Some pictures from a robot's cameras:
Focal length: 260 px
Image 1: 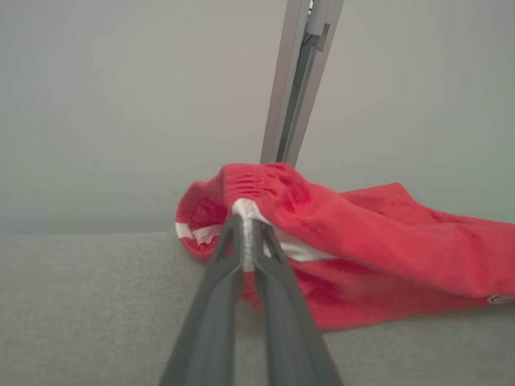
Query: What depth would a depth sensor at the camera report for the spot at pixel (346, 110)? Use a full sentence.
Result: The z-distance from the camera to the spot at pixel (346, 110) is 46.0 cm.
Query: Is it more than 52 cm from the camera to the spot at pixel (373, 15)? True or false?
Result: false
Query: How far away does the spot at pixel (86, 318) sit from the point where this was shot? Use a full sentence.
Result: The spot at pixel (86, 318) is at a depth of 14.8 cm.
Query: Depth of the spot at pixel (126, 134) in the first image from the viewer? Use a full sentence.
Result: Relative to the camera, the spot at pixel (126, 134) in the first image sits at a depth of 41.4 cm.
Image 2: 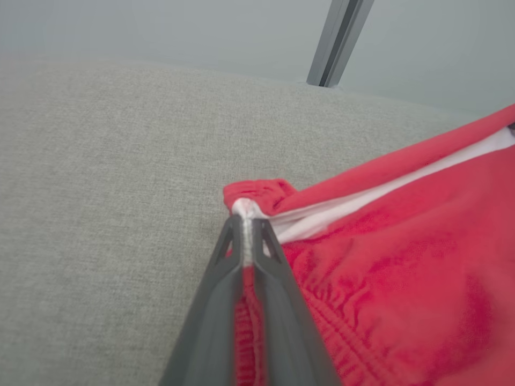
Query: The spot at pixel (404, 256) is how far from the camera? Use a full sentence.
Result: The camera depth at the spot at pixel (404, 256) is 13.8 cm.
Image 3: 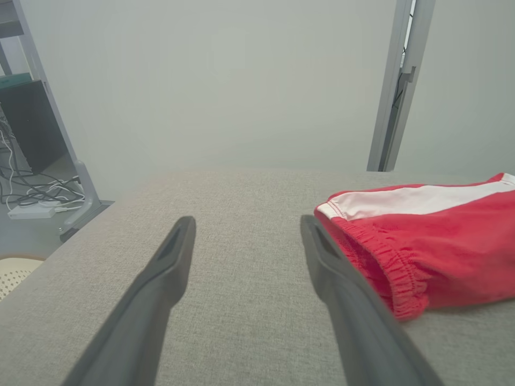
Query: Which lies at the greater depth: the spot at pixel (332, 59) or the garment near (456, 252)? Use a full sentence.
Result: When the spot at pixel (332, 59) and the garment near (456, 252) are compared by camera distance, the farther is the spot at pixel (332, 59).
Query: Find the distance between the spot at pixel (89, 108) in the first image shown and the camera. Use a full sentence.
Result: The distance from the camera to the spot at pixel (89, 108) in the first image shown comes out to 37.9 cm.
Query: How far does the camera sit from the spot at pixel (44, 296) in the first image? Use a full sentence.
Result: Along the camera's viewing axis, the spot at pixel (44, 296) in the first image is 15.6 cm out.
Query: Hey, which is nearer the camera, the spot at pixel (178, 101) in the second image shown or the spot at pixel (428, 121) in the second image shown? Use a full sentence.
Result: Between the spot at pixel (178, 101) in the second image shown and the spot at pixel (428, 121) in the second image shown, the one that comes first in depth is the spot at pixel (178, 101) in the second image shown.
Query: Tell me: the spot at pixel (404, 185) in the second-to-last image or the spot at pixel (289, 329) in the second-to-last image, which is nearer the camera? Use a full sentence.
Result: Looking at the spot at pixel (404, 185) in the second-to-last image and the spot at pixel (289, 329) in the second-to-last image, the camera sits closer to the spot at pixel (289, 329) in the second-to-last image.
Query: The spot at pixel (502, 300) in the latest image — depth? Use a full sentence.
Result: The spot at pixel (502, 300) in the latest image sits 20.5 cm from the camera.
